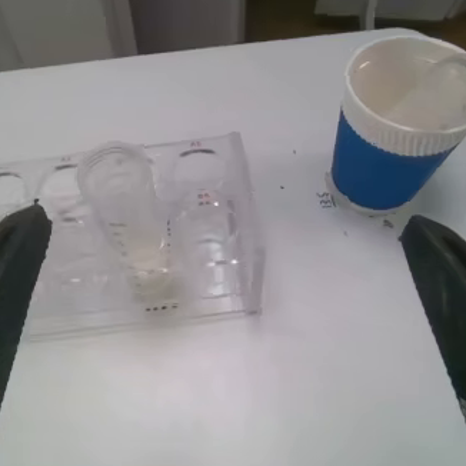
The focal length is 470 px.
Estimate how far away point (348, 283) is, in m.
0.29
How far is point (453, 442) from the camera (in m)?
0.24
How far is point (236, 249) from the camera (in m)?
0.24
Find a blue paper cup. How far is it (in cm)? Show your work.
Position in the image: (420, 86)
Edge pixels: (346, 73), (443, 160)
Apparent size = √((443 - 346)² + (160 - 73)²) = 130 px
Actual size ≈ 7.1 cm
Distance from the camera = focal length · actual size / apparent size = 470 · 7.1 / 130 = 25.7 cm
